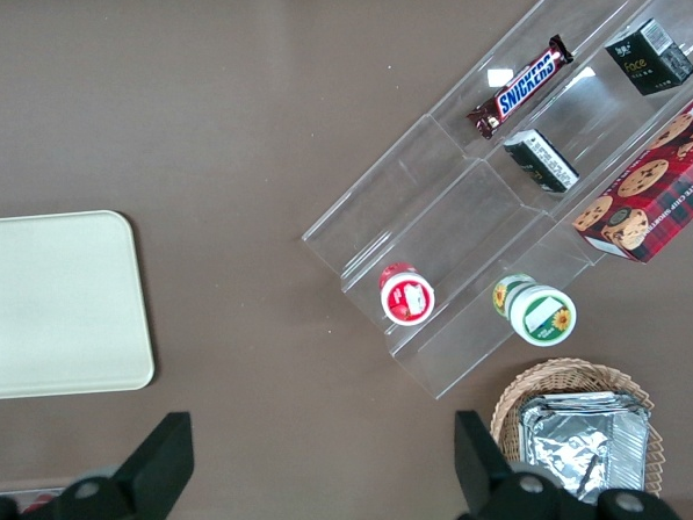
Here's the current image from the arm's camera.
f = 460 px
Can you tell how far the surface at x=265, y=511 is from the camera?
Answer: 68.1 centimetres
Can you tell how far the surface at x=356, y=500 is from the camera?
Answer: 67.1 centimetres
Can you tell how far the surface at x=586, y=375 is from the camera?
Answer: 60.6 centimetres
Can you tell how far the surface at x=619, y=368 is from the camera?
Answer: 61.8 centimetres
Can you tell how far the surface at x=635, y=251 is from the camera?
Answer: 38.8 centimetres
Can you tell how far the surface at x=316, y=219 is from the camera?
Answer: 60.3 centimetres
